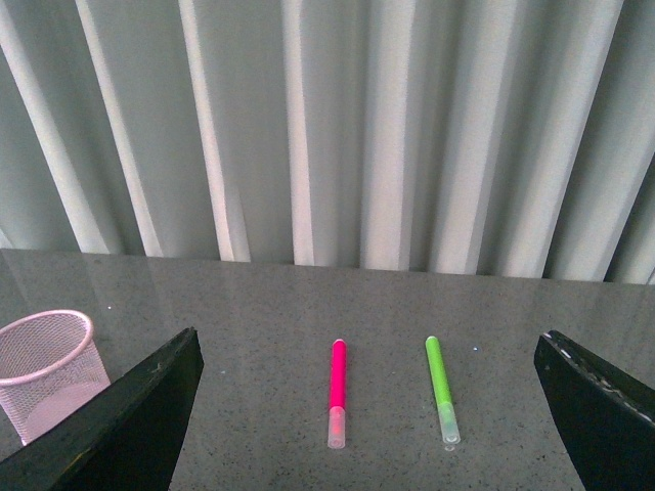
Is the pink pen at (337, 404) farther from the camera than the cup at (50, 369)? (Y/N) Y
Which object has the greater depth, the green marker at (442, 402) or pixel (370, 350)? pixel (370, 350)
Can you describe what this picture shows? A pink marker and a green marker lie between two dark gripper fingers, with a pink mesh container to the left and a pale curtain behind.
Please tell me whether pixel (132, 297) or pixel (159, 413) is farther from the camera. pixel (132, 297)
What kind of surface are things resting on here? A dark grey, speckled flat surface
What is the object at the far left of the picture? It is a pale pink mesh basket or cup.
